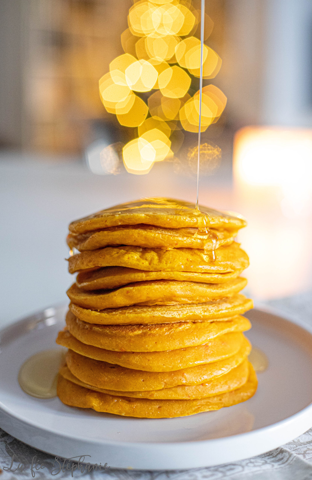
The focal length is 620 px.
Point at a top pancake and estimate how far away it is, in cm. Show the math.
Position in the image: (155, 216)
Opposite edges: (70, 223), (241, 218)
Apparent size = √((241 - 70)² + (223 - 218)²) = 171 px
Real size ≈ 9.4 cm
Distance = focal length × real size / apparent size = 620 × 9.4 / 171 = 34.1 cm
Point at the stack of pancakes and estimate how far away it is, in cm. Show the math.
Position in the image: (156, 314)
Opposite edges: (154, 199), (158, 417)
Apparent size = √((158 - 154)² + (417 - 199)²) = 218 px
Real size ≈ 11.7 cm
Distance = focal length × real size / apparent size = 620 × 11.7 / 218 = 33.3 cm
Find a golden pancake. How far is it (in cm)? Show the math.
Position in the image: (151, 405)
Opposite edges: (62, 401), (254, 392)
Apparent size = √((254 - 62)² + (401 - 392)²) = 192 px
Real size ≈ 10.1 cm
Distance = focal length × real size / apparent size = 620 × 10.1 / 192 = 32.6 cm
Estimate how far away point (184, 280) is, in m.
0.33
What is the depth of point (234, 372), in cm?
35.0
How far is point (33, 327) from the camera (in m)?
0.42
